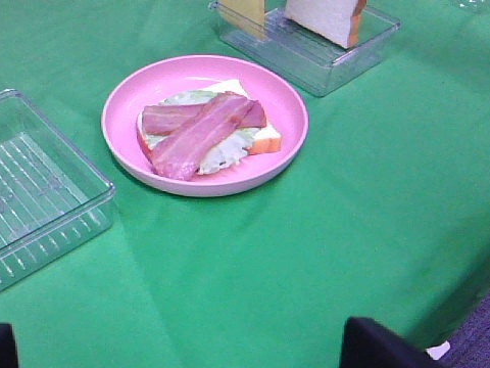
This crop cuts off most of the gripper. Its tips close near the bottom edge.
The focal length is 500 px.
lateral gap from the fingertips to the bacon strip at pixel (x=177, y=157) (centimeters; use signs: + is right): +0.6
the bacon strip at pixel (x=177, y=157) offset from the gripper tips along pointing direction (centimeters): 37.4
